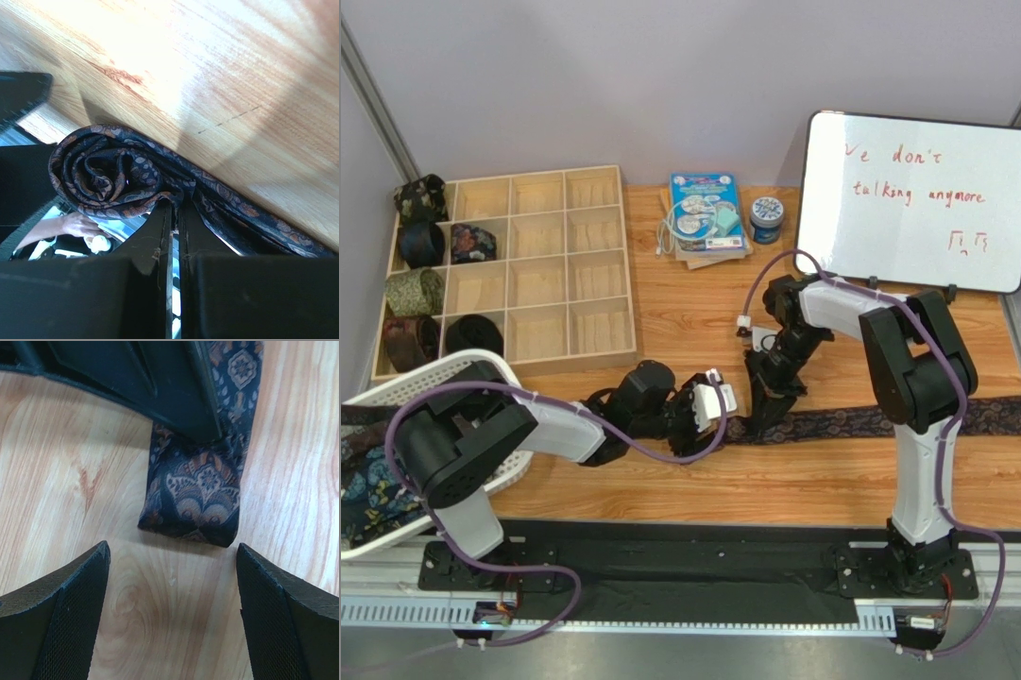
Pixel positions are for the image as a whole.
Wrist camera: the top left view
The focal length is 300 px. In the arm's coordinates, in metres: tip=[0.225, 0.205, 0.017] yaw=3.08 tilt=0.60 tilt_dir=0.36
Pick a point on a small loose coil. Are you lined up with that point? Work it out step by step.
Small loose coil: at (105, 173)
Where the gripper would land if it went straight down: (188, 187)
Gap right in the image ≈ -0.031 m
Gap up in the image ≈ 0.019 m
Image right, in the arm's axes = (cos(yaw), sin(yaw)) = (cos(3.08), sin(3.08)) = (-0.998, 0.062)
Image up, in the arm's axes = (-sin(yaw), cos(yaw)) = (-0.062, -0.998)
Move = gap right × image right + gap up × image up = -0.031 × (-0.998, 0.062) + 0.019 × (-0.062, -0.998) = (0.030, -0.021) m
Target = tip + move = (0.225, 0.205) + (0.030, -0.021) = (0.255, 0.184) m
Length of the move = √(0.030² + (-0.021)²) = 0.037 m
Lined up (within 0.02 m)? 0.037 ≥ 0.02, so no
